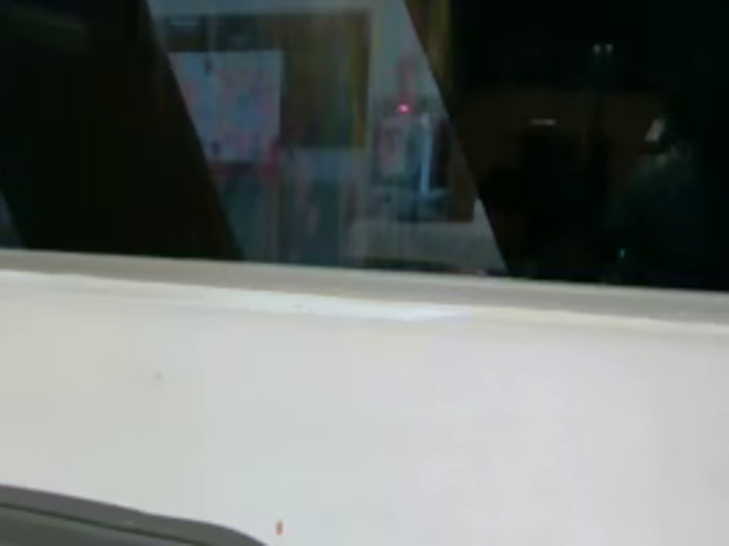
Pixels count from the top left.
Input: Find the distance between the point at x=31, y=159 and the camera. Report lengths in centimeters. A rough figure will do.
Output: Depth: 75 centimeters.
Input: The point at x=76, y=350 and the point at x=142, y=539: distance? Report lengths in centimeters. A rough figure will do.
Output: I'd say 31 centimeters.
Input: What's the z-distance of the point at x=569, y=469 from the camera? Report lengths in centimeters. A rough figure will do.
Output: The point at x=569, y=469 sits about 67 centimeters away.
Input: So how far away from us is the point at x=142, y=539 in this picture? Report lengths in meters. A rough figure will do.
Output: Maybe 0.45 meters.
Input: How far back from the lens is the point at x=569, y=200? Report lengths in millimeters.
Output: 687 millimeters, roughly.
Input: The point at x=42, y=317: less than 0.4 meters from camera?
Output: Nope.
